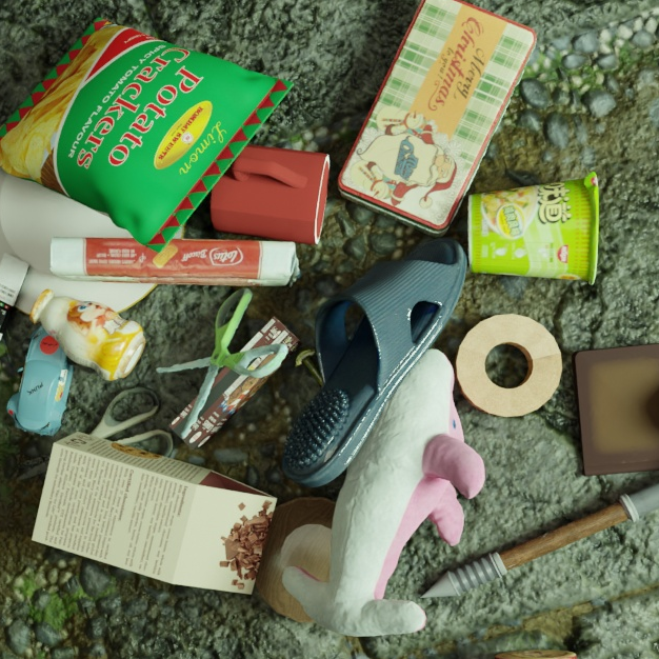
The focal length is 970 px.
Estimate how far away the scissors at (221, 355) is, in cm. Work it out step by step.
Edge pixels: (173, 431), (288, 343)
True size across the line of sight ≈ 13.3 cm
Apparent size = √((288 - 173)² + (431 - 343)²) = 145 px
Distance = focal length · true size / apparent size = 970 · 13.3 / 145 = 89.0 cm
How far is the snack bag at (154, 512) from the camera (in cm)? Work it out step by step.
Edge pixels: (44, 483), (264, 546)
True size across the line of sight ≈ 21.4 cm
Apparent size = √((264 - 44)² + (546 - 483)²) = 229 px
Distance = focal length · true size / apparent size = 970 · 21.4 / 229 = 90.6 cm
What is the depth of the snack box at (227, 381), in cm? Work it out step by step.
Edge pixels: (290, 330), (184, 441)
True size across the line of sight ≈ 14.5 cm
Apparent size = √((290 - 184)² + (441 - 330)²) = 153 px
Distance = focal length · true size / apparent size = 970 · 14.5 / 153 = 91.9 cm
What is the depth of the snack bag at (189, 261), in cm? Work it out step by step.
Edge pixels: (49, 259), (298, 264)
True size across the line of sight ≈ 23.1 cm
Apparent size = √((298 - 49)² + (264 - 259)²) = 249 px
Distance = focal length · true size / apparent size = 970 · 23.1 / 249 = 90.0 cm
